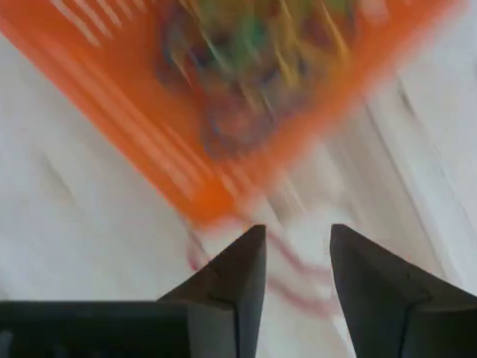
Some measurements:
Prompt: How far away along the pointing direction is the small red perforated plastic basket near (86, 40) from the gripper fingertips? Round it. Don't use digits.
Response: Eight centimetres.

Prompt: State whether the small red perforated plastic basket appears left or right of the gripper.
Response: Left.

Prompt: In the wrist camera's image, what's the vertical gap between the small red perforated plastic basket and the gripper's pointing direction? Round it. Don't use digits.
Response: Up: seven centimetres.

